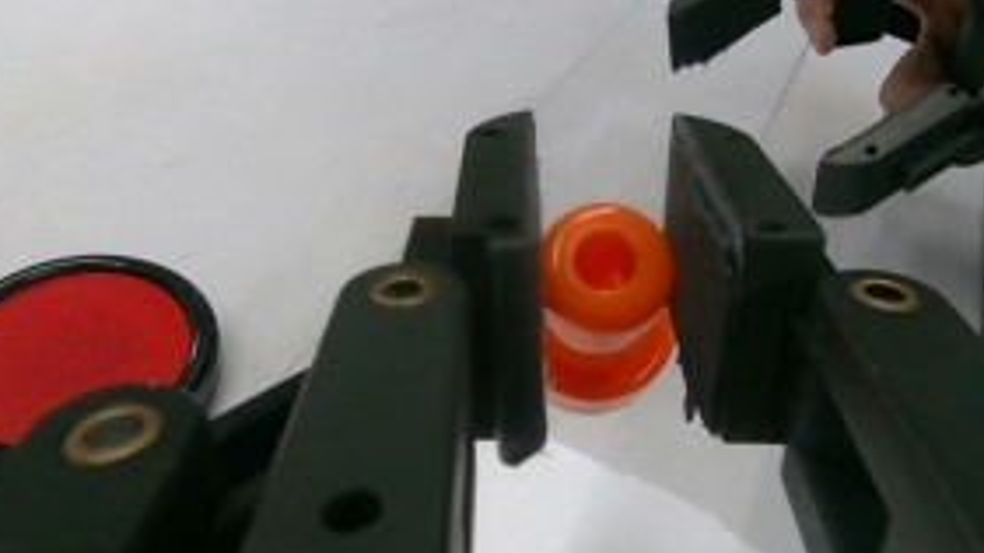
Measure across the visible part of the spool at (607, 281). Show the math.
Physical size ~ 2.9 cm
Edges: (605, 204), (612, 403)
Apparent size = sqrt((612 - 605)**2 + (403 - 204)**2) = 199 px
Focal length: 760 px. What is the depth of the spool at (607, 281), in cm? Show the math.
Distance from the camera = focal length * physical size / apparent size = 760 * 2.9 / 199 = 11.1 cm
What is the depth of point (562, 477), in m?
0.215
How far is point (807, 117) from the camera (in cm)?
37.1
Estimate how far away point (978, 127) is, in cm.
18.4
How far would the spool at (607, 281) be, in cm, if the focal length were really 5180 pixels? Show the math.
Distance from the camera = focal length * physical size / apparent size = 5180 * 2.9 / 199 = 75.5 cm
